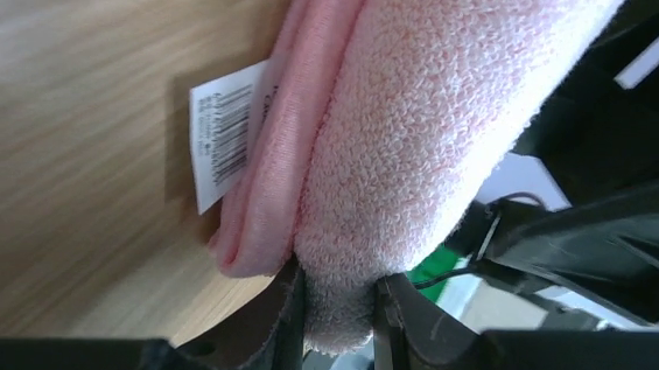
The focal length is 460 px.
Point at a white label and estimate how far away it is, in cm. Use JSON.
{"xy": [225, 103], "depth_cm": 10.8}
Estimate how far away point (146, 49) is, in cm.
8.0
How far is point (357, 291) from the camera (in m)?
0.13
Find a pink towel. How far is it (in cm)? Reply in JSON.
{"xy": [484, 8], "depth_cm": 9.7}
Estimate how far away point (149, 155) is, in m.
0.09
